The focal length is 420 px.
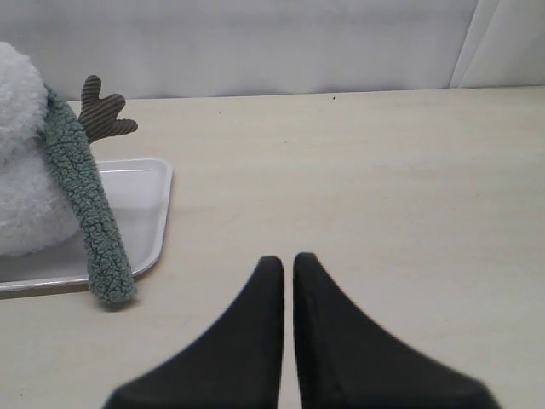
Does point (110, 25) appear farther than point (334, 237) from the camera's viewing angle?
Yes

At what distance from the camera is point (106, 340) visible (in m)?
0.311

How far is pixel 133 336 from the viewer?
31.4 centimetres

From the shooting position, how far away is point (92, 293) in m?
0.332

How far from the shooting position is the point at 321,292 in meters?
0.092

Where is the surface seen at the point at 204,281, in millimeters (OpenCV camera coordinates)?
(-57, 80, 358)

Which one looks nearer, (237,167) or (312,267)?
(312,267)

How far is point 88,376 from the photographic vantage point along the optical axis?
28.8 centimetres

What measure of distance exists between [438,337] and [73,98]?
63.4 cm

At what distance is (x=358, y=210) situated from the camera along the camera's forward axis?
1.438 feet

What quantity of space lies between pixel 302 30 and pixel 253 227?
1.210ft

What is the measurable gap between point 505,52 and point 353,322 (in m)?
0.749

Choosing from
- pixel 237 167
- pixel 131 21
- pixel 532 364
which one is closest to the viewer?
pixel 532 364

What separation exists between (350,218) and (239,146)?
0.194 m

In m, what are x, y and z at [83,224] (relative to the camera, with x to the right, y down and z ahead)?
(-0.145, 0.029, 0.325)

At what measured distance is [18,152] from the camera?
0.321m

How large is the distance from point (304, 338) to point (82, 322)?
28.7 centimetres

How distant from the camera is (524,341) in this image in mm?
312

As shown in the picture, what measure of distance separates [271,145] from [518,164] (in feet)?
1.001

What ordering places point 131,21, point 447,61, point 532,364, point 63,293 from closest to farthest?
point 532,364
point 63,293
point 131,21
point 447,61

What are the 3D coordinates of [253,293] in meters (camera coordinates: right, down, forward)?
(-0.004, 0.023, 0.092)

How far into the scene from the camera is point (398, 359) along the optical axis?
0.064 meters

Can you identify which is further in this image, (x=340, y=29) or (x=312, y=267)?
(x=340, y=29)
